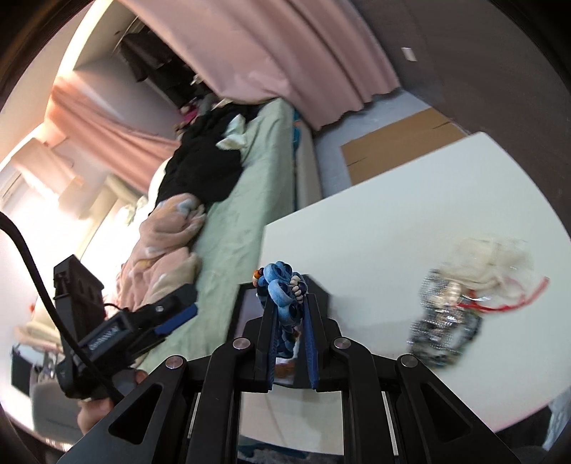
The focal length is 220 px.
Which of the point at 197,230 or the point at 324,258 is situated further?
the point at 197,230

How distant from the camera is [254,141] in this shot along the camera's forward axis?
2.771ft

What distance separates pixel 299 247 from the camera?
0.336 meters

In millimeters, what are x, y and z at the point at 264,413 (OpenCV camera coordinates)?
(-29, 204, 209)

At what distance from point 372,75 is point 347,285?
5.121 ft

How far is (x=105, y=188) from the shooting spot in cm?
173.4

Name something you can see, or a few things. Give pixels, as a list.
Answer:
- red cord [506, 308]

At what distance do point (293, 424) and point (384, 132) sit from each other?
4.461 ft

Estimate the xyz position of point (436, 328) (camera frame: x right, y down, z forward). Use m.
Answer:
(0.138, 0.078, 0.160)

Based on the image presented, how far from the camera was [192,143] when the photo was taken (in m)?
0.793

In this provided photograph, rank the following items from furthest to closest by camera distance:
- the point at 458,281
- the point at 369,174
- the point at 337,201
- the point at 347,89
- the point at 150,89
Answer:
the point at 150,89
the point at 347,89
the point at 369,174
the point at 337,201
the point at 458,281

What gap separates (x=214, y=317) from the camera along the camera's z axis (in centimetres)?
36.7

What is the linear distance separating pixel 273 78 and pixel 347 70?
500mm

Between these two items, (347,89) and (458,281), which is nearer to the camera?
(458,281)

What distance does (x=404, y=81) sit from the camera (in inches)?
41.48

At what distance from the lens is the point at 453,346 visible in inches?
5.55

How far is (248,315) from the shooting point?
269 mm

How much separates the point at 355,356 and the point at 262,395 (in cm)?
22.2
